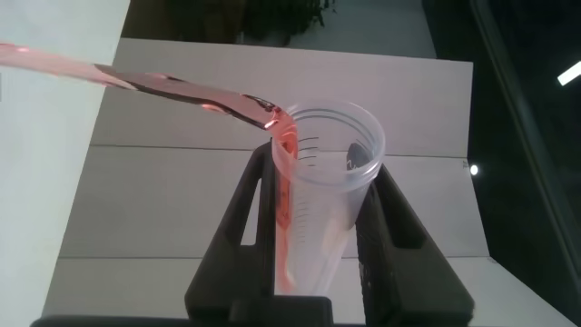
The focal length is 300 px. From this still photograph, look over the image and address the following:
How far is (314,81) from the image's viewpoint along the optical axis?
1131mm

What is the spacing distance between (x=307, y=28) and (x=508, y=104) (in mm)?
2150

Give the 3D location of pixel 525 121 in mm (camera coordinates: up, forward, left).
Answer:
(401, 2573, -2092)

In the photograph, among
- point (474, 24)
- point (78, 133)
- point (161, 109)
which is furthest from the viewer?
point (474, 24)

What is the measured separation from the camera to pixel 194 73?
1.123 meters

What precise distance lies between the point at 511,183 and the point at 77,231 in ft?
10.359

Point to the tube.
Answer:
[320,200]

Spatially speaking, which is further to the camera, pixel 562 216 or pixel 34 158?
pixel 562 216

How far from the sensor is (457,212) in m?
1.175

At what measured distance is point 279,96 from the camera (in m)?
1.132

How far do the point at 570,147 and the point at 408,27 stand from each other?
206.9 centimetres

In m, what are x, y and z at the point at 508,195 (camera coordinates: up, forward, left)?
(-0.261, 2.620, -1.981)

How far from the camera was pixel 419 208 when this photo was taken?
1167 millimetres

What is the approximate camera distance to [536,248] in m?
2.361

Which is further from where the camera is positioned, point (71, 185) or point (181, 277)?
point (181, 277)

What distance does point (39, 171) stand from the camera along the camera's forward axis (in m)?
0.245

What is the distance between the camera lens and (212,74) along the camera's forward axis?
1126mm

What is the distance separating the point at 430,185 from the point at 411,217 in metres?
1.210
